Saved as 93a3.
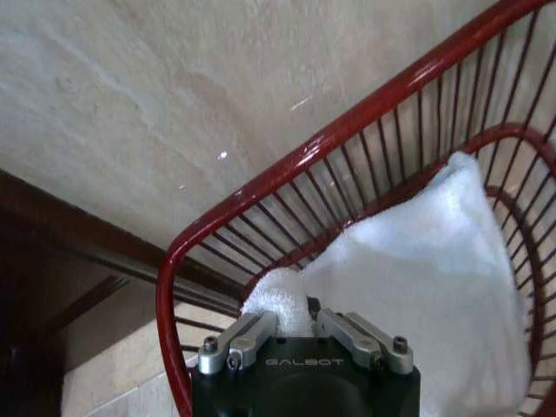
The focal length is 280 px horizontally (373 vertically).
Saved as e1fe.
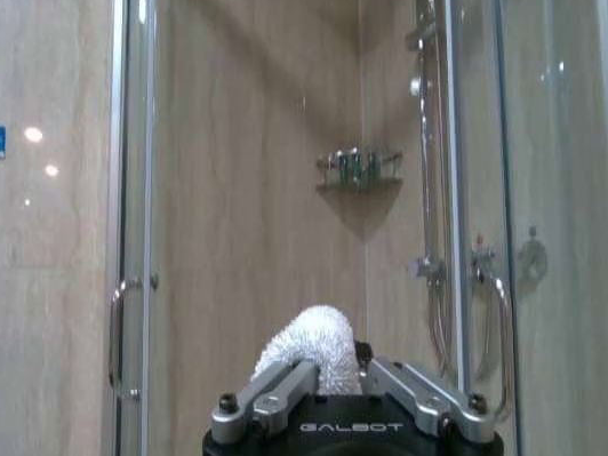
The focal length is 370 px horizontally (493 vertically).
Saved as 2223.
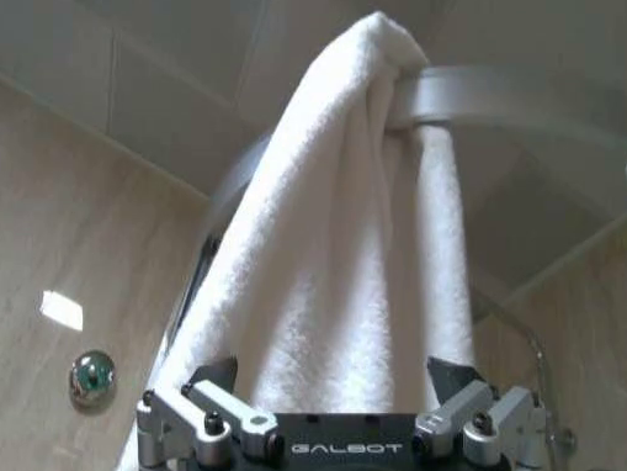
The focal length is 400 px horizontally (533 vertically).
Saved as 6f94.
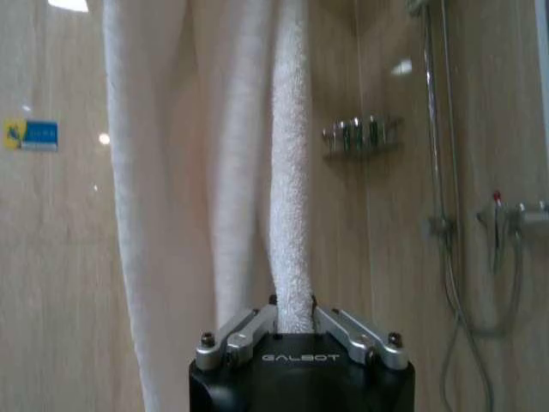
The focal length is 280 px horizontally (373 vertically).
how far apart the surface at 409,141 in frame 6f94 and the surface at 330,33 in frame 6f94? approx. 50.7 cm
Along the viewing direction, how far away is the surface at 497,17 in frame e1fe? approx. 56.8 cm
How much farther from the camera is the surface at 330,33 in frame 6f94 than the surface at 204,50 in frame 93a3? 102.3 cm
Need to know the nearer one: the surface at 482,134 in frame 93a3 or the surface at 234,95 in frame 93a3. the surface at 234,95 in frame 93a3
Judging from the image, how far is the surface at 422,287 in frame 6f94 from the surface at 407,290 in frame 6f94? approx. 6.5 cm
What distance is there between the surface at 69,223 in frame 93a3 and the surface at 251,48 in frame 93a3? approx. 20.2 cm
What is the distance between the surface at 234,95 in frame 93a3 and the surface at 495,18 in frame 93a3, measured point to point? approx. 20.1 cm
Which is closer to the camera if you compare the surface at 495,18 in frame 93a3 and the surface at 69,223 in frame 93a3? the surface at 495,18 in frame 93a3
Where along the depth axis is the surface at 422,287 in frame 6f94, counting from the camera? approx. 96.7 cm
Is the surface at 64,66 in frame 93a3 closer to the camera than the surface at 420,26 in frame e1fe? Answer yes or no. yes
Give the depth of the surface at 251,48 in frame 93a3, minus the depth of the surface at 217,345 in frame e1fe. -96.6 cm
